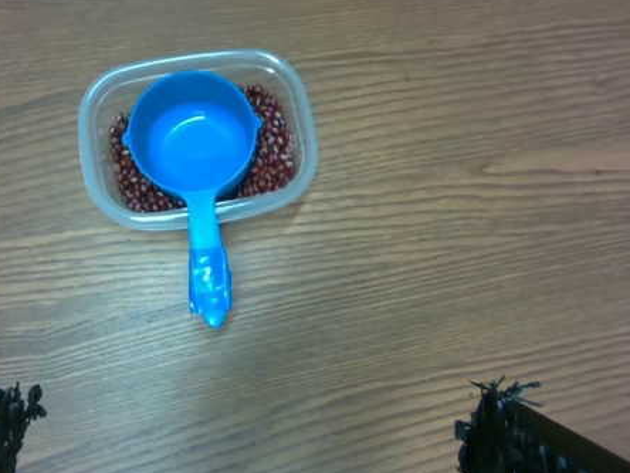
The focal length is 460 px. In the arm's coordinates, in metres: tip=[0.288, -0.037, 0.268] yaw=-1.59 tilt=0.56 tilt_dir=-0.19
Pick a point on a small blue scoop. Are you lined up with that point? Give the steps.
Small blue scoop: at (190, 138)
Going straight down, the gripper lands at: (215, 331)
Gap right in the picture: about -0.024 m
Gap up in the picture: about 0.149 m
Picture right, in the arm's axes = (cos(yaw), sin(yaw)) = (cos(-1.59), sin(-1.59)) = (-0.019, -1.000)
Picture up, in the arm's axes = (-sin(yaw), cos(yaw)) = (1.000, -0.019)
Move = gap right * picture right + gap up * picture up = -0.024 * (-0.019, -1.000) + 0.149 * (1.000, -0.019) = (0.149, 0.021) m
Target = tip + move = (0.288, -0.037) + (0.149, 0.021) = (0.437, -0.016) m
Length of the move = sqrt(0.149^2 + 0.021^2) = 0.150 m
Lined up (within 0.02 m)? 0.150 >= 0.02, so no
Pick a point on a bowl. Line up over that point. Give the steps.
Bowl: at (250, 67)
Going straight down, the gripper lands at: (215, 331)
Gap right in the picture: about 0.019 m
Gap up in the picture: about 0.193 m
Picture right, in the arm's axes = (cos(yaw), sin(yaw)) = (cos(-1.59), sin(-1.59)) = (-0.019, -1.000)
Picture up, in the arm's axes = (-sin(yaw), cos(yaw)) = (1.000, -0.019)
Move = gap right * picture right + gap up * picture up = 0.019 * (-0.019, -1.000) + 0.193 * (1.000, -0.019) = (0.193, -0.023) m
Target = tip + move = (0.288, -0.037) + (0.193, -0.023) = (0.481, -0.060) m
Length of the move = sqrt(0.193^2 + (-0.023)^2) = 0.194 m
Lined up before the move (within 0.02 m)? 0.194 >= 0.02, so no
